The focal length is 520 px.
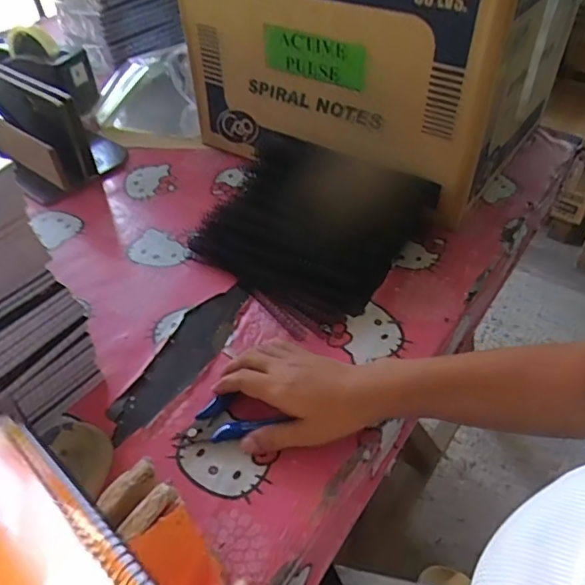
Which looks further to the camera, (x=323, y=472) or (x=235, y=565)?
(x=323, y=472)

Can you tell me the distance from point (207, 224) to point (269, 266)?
0.102 metres

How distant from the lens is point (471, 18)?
1.593ft

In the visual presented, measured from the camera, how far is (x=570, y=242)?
1.896m

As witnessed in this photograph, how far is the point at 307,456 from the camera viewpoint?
17.09 inches

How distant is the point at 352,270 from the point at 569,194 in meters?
1.475

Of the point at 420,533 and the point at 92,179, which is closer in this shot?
the point at 92,179

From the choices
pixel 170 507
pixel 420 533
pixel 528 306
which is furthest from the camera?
pixel 528 306

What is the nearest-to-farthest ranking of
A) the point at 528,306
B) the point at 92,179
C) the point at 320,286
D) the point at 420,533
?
the point at 320,286 → the point at 92,179 → the point at 420,533 → the point at 528,306

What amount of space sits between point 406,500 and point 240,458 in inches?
33.53

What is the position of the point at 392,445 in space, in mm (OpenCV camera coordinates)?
(96, 147, 503)

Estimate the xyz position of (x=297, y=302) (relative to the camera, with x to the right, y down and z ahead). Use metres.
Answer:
(0.005, 0.011, 0.547)

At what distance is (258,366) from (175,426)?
9.2cm

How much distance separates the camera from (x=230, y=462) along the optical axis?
0.434 m

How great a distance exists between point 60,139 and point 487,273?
573mm

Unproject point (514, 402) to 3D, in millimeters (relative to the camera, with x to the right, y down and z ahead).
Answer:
(172, 86, 407)

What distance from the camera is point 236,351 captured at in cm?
51.8

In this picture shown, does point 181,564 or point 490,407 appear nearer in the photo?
point 181,564

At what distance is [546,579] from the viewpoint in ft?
0.699

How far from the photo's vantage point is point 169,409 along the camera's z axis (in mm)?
473

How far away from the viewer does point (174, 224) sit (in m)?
0.666

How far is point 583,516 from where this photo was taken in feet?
0.726

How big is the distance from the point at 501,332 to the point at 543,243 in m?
0.462
